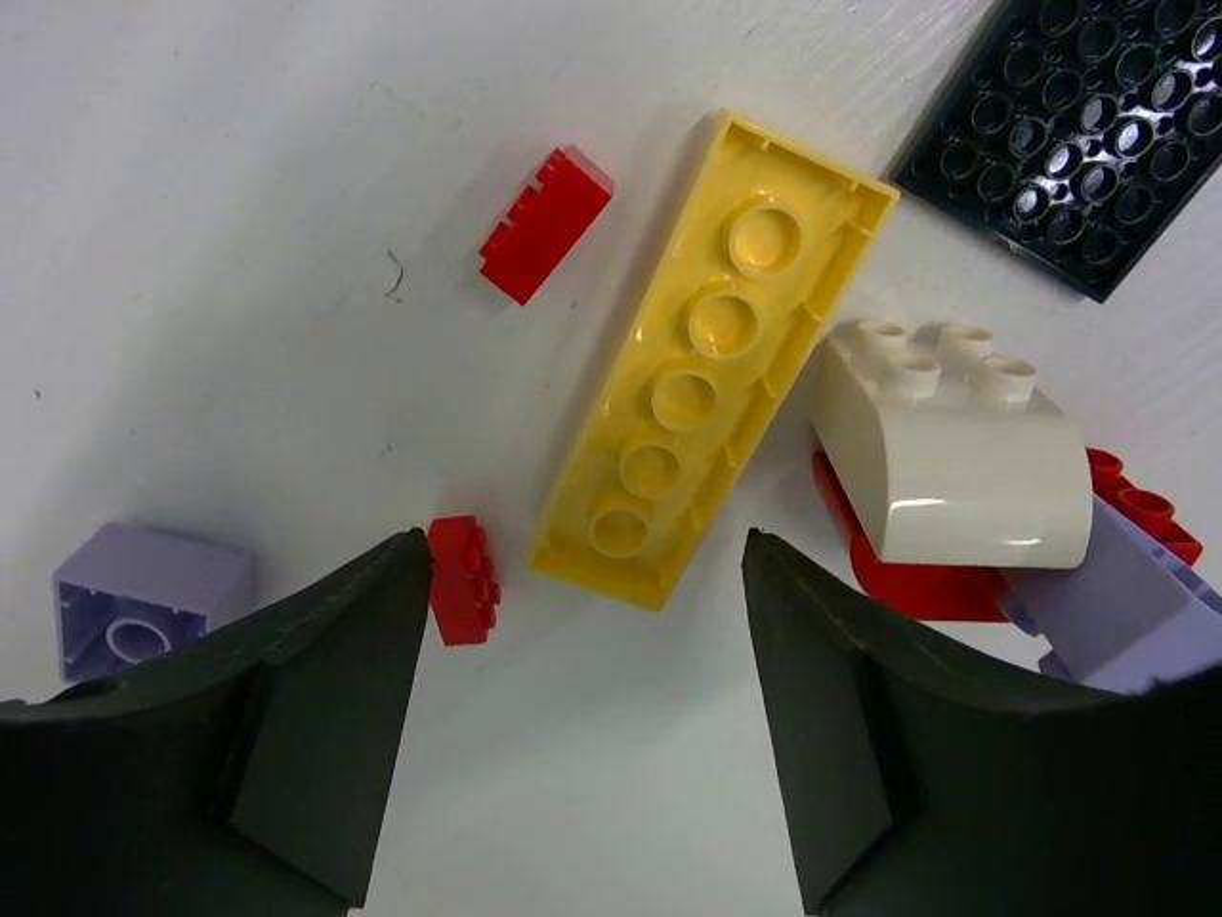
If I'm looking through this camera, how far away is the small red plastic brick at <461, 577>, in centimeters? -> The small red plastic brick at <461, 577> has a depth from the camera of 15.7 centimeters.
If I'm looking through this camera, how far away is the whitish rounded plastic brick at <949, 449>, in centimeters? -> The whitish rounded plastic brick at <949, 449> has a depth from the camera of 11.2 centimeters.
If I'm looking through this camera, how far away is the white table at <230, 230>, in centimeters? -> The white table at <230, 230> has a depth from the camera of 13.5 centimeters.
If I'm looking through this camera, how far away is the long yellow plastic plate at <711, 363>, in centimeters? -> The long yellow plastic plate at <711, 363> has a depth from the camera of 13.9 centimeters.
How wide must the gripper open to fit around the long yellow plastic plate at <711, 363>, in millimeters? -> Side to side, the width of the long yellow plastic plate at <711, 363> is about 31 millimeters.
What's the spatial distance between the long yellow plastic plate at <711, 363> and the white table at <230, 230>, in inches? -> The vector from the long yellow plastic plate at <711, 363> to the white table at <230, 230> has a length of 3.6 inches.
